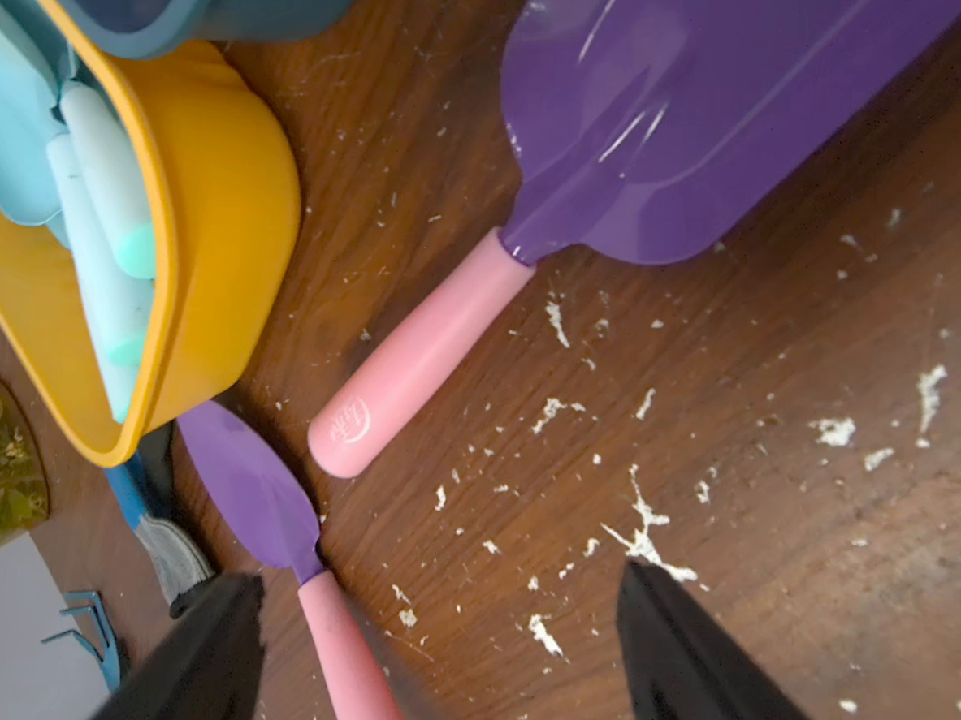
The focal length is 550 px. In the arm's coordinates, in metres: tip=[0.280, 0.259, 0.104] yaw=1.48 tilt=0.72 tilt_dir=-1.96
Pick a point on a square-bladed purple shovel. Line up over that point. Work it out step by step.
Square-bladed purple shovel: pixel (740, 45)
Where the gripper would land: (622, 413)
Offset right in the image ~ 0.020 m
Offset up in the image ~ 0.091 m
Image right, in the arm's axes = (cos(yaw), sin(yaw)) = (cos(1.48), sin(1.48)) = (0.091, 0.996)
Image up, in the arm's axes = (-sin(yaw), cos(yaw)) = (-0.996, 0.091)
Move = offset right * image right + offset up * image up = 0.020 * (0.091, 0.996) + 0.091 * (-0.996, 0.091) = (-0.089, 0.028) m
New position = tip + move = (0.280, 0.259) + (-0.089, 0.028) = (0.191, 0.287) m
Length of the move = sqrt((-0.089)**2 + 0.028**2) = 0.093 m
Lined up already (within 0.02 m)? 0.093 >= 0.02, so no
